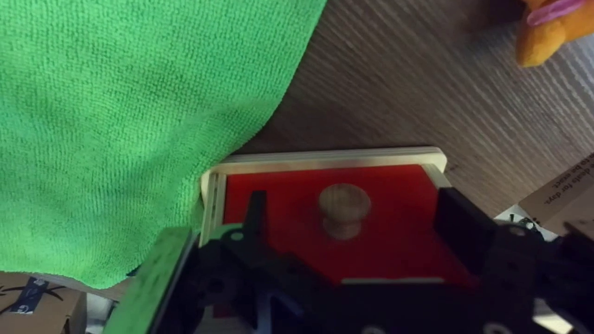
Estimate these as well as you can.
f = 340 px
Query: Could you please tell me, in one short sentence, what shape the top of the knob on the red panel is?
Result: The top of the knob is round.
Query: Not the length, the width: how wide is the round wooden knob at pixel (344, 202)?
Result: 2.3 cm.
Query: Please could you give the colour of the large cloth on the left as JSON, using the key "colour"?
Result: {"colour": "green"}
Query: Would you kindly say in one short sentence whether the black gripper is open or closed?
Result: The gripper is open.
